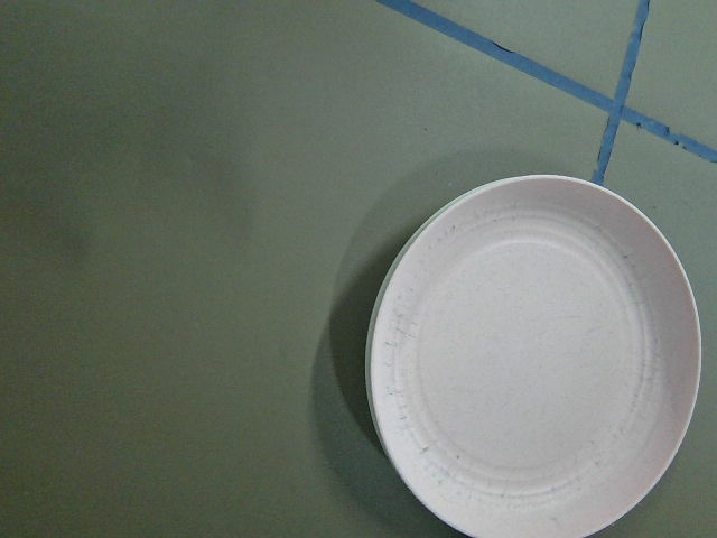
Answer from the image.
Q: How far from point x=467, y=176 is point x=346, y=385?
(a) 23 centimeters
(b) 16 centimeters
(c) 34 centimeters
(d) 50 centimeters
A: (b) 16 centimeters
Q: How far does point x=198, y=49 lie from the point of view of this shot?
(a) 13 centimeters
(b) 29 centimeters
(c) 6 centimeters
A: (b) 29 centimeters
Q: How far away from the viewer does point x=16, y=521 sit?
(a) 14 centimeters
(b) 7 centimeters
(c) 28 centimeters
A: (c) 28 centimeters
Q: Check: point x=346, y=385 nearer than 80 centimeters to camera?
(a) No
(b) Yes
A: (b) Yes
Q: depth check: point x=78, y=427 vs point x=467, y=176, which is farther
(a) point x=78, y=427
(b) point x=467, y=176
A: (b) point x=467, y=176
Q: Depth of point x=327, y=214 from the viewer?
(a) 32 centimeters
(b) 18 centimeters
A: (a) 32 centimeters
